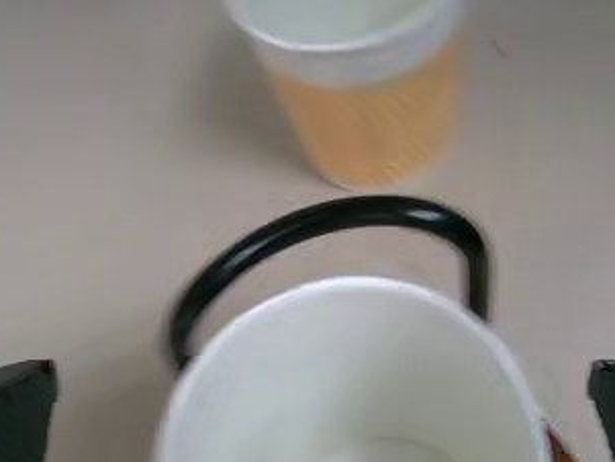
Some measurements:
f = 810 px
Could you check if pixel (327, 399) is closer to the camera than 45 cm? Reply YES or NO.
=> YES.
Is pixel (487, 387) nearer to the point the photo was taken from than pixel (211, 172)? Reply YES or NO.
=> YES.
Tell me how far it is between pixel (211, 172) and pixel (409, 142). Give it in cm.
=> 7.8 cm.
